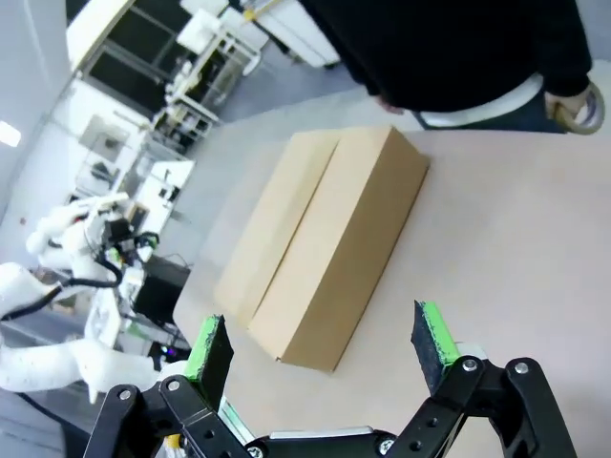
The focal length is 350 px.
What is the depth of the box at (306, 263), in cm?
47.7
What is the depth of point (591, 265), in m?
0.275
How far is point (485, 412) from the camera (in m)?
0.090
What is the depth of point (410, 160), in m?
0.473
